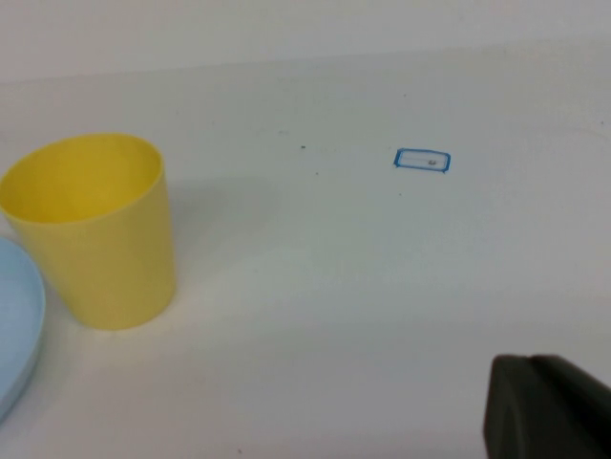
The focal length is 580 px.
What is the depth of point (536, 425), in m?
0.085
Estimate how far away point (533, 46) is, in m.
0.555
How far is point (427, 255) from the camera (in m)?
0.354
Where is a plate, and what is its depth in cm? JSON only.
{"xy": [15, 324], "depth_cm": 33.0}
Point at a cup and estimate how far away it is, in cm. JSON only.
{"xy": [94, 230], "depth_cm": 26.8}
